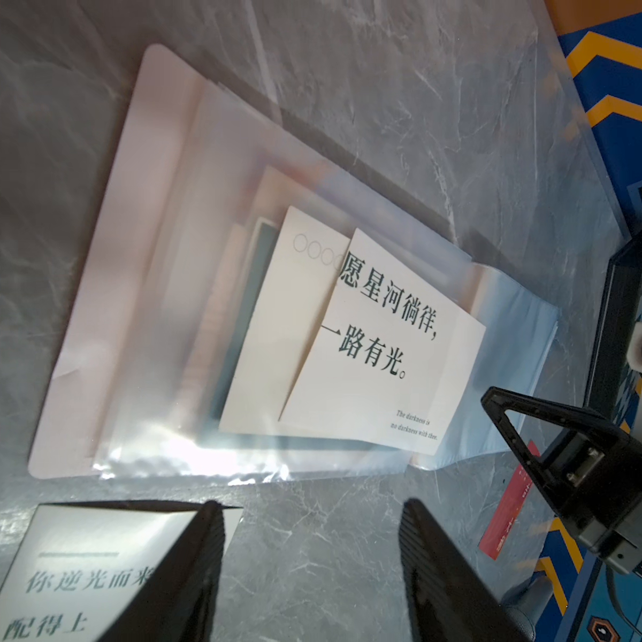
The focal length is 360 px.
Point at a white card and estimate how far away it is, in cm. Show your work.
Pixel: (392, 357)
Endpoints: (358, 439), (422, 279)
Size in pixels = √((422 - 358)² + (439 - 279)²) = 172 px
Real size ≈ 9.5 cm
Depth = focal length · real size / size in pixels = 360 · 9.5 / 172 = 19.9 cm
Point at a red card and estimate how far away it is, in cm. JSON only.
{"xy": [513, 498], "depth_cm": 47.6}
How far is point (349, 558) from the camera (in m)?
0.266
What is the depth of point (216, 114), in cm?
13.5
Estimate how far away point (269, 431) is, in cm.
16.9
